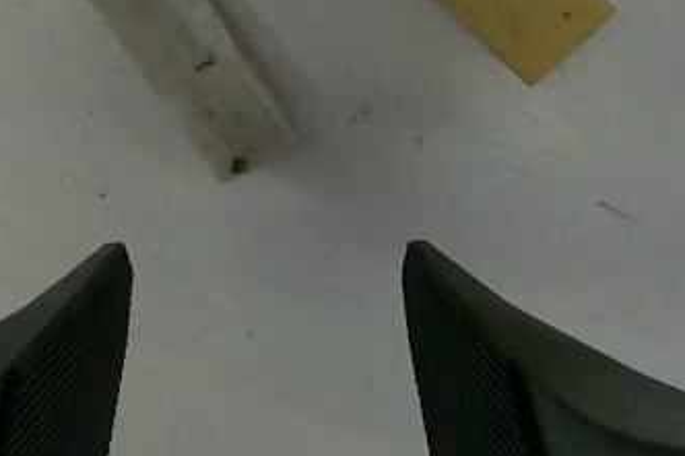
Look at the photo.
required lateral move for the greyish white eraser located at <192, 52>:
left
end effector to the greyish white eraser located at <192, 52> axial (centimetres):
4
